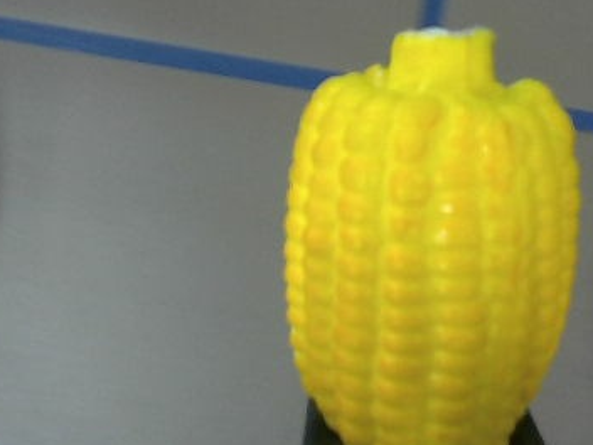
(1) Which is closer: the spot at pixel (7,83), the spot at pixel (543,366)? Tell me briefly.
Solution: The spot at pixel (543,366), by the look of it.
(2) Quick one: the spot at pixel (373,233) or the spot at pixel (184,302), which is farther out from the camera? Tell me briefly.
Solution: That would be the spot at pixel (184,302).
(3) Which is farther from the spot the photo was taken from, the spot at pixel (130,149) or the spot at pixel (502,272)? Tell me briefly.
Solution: The spot at pixel (130,149) is further.
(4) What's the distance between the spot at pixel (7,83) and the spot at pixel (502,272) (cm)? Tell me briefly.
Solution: About 29.4 cm apart.
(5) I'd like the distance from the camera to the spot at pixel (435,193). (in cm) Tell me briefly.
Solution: Estimated at 11.9 cm.
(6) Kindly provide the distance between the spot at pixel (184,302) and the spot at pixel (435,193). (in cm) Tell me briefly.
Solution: Close to 25.5 cm.
